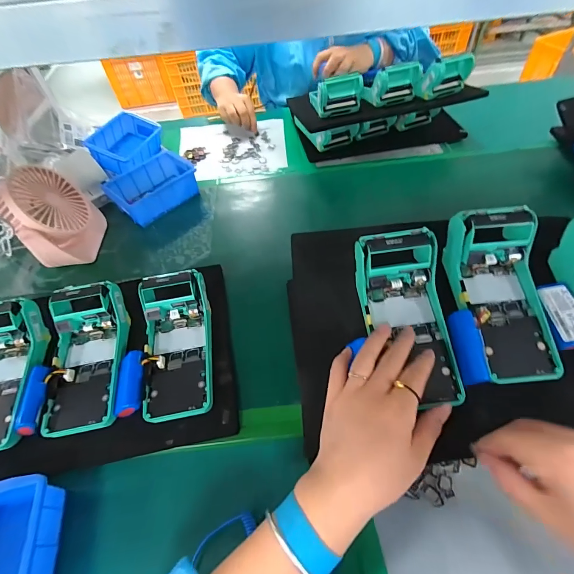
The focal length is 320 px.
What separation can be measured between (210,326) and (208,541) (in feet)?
0.719

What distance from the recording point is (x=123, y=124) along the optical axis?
0.699 metres

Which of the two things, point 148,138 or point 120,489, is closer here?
point 120,489

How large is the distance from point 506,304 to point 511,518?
20.1 centimetres

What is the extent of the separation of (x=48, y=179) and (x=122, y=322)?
25.6 cm

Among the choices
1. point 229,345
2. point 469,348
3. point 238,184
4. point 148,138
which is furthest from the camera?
point 148,138

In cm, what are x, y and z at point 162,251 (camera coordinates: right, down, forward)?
(-20.2, -5.7, 52.6)

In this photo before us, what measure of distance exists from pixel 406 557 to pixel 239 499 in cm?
16.2

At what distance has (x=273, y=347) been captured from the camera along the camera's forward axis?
0.442 meters

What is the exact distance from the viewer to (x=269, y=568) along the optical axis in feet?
0.771

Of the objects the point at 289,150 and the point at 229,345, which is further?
the point at 289,150

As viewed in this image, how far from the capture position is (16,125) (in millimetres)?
583

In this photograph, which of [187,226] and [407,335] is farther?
[187,226]

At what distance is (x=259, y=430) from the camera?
1.174 feet

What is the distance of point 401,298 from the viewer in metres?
0.350

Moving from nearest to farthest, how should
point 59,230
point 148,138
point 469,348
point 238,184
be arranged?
1. point 469,348
2. point 59,230
3. point 238,184
4. point 148,138

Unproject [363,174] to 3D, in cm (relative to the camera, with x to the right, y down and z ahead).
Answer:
(20.8, -30.6, 87.8)

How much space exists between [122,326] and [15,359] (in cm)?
14.1

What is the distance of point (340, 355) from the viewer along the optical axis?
0.312m

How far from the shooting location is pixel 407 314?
342 millimetres

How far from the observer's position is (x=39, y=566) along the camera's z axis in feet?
0.909

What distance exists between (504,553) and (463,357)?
0.568 feet

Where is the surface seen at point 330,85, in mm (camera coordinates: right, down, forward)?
(79, -365, 587)
